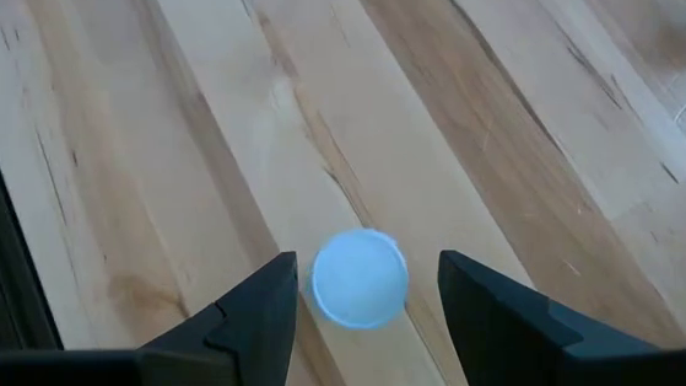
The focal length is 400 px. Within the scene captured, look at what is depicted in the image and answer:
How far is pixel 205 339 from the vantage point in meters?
0.060

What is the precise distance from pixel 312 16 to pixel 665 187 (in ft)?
0.590

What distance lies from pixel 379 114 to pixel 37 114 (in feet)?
0.514

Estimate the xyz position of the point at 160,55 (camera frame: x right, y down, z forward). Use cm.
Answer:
(-8.7, -6.5, 18.7)

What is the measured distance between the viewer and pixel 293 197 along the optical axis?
17.3cm

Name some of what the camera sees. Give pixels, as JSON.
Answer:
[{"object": "upright pale-capped bottle", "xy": [360, 278]}]

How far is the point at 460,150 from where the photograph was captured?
18.0cm

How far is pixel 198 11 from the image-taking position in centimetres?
19.2

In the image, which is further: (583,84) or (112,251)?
(583,84)

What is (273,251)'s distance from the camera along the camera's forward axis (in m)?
0.167

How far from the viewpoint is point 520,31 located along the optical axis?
19.4cm

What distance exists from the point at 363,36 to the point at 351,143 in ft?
0.179

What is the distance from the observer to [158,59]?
186 mm

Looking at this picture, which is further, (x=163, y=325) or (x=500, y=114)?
(x=500, y=114)

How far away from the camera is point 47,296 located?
16.1cm

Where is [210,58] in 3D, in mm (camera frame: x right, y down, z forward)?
(-63, -63, 187)

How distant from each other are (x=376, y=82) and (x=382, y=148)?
0.032 metres
